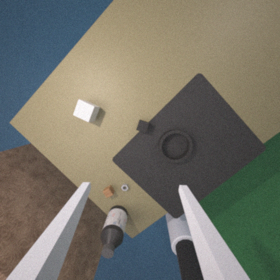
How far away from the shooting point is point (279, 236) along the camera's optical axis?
1.566 feet

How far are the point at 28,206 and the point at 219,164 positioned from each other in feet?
2.12

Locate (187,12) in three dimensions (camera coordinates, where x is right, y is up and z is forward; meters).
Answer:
(0.114, 0.309, 0.329)

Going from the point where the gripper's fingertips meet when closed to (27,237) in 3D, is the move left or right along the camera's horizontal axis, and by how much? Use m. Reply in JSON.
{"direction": "left", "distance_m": 0.336}

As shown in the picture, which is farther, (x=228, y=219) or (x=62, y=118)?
(x=228, y=219)

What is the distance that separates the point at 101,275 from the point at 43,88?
1.86 meters

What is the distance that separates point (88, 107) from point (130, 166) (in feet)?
0.68

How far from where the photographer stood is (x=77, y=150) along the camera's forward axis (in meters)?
0.42

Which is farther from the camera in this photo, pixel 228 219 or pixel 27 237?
pixel 228 219

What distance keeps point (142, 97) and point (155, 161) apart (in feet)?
0.63

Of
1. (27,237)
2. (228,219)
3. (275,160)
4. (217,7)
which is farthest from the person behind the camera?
(275,160)

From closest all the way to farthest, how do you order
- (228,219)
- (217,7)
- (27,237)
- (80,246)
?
1. (217,7)
2. (27,237)
3. (80,246)
4. (228,219)

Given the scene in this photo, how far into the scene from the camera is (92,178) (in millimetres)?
433

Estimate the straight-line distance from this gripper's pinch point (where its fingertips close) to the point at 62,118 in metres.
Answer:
0.37

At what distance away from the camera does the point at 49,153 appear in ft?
1.38

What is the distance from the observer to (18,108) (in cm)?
108.3

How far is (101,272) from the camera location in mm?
1396

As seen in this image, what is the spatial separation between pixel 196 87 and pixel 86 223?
677 mm

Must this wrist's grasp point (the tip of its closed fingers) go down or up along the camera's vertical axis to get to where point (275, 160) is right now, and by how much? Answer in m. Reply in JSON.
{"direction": "down", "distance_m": 0.063}

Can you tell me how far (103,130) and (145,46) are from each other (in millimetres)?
251

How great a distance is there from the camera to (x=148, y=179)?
424mm

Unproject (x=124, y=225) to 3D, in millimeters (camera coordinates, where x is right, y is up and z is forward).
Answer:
(-45, -251, 397)

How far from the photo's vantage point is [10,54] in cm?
100.2

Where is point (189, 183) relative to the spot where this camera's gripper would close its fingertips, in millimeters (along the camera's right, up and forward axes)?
(158, -92, 298)

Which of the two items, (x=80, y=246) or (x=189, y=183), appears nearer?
(x=189, y=183)

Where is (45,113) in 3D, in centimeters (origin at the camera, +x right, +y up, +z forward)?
(-27.6, 7.8, 39.7)

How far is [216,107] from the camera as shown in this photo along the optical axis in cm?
37.1
